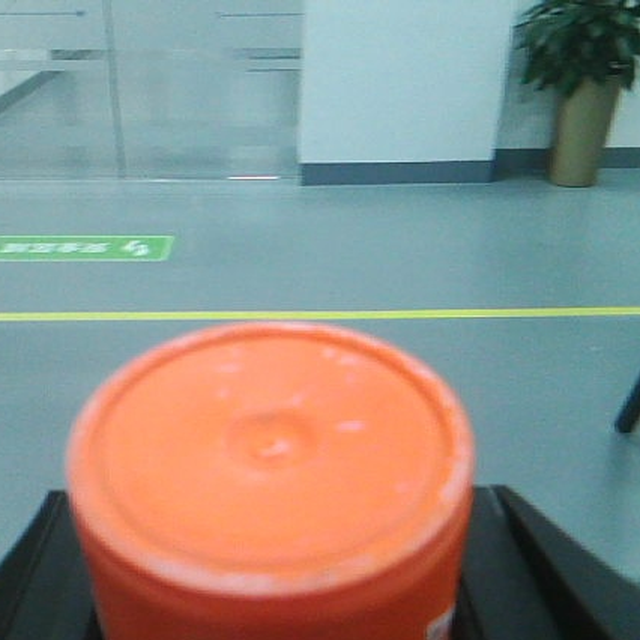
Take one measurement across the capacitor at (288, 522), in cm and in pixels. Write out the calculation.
Physical size: about 4.2 cm
Endpoints: (74, 522), (467, 522)
Apparent size = 467 - 74 = 393 px
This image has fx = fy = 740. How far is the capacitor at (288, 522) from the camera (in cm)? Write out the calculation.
Distance from the camera = focal length * physical size / apparent size = 740 * 4.2 / 393 = 7.9 cm
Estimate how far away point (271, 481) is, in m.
0.080
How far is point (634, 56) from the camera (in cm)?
333.9
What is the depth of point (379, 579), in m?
0.072
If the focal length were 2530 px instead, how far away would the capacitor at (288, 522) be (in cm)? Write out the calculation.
Distance from the camera = focal length * physical size / apparent size = 2530 * 4.2 / 393 = 27.0 cm
